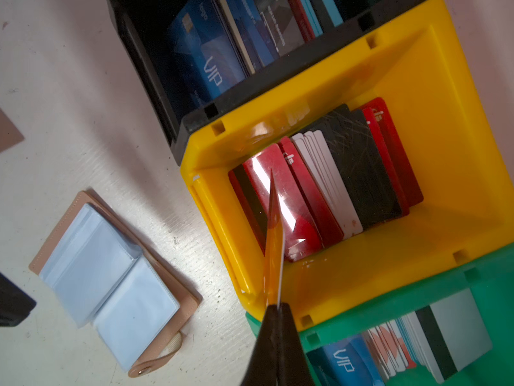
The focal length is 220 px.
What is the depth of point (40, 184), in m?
0.225
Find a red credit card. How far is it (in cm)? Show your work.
Position in the image: (332, 235)
Edge pixels: (288, 138), (335, 243)
Apparent span = sqrt((335 - 288)**2 + (243 - 138)**2) = 115 px
Physical span ~ 8.9 cm
Depth = focal length * physical span / apparent span = 220 * 8.9 / 115 = 17.0 cm
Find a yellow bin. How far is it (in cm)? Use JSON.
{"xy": [404, 65], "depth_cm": 12.9}
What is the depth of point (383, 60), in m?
0.122
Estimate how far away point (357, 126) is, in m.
0.168
